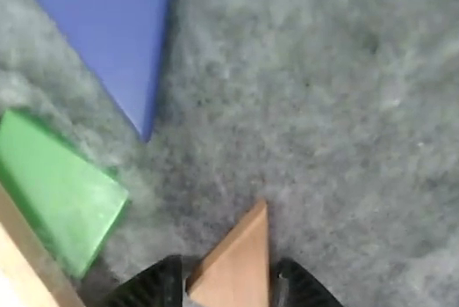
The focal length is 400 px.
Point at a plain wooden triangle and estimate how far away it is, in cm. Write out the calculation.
Location: (236, 278)
Opposite edges: (192, 275), (269, 273)
Apparent size = √((269 − 192)² + (275 − 273)²) = 77 px
Real size ≈ 2.3 cm
Distance from the camera = focal length × real size / apparent size = 400 × 2.3 / 77 = 11.9 cm
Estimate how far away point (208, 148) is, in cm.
10.5
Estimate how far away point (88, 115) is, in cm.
10.0
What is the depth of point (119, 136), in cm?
10.3
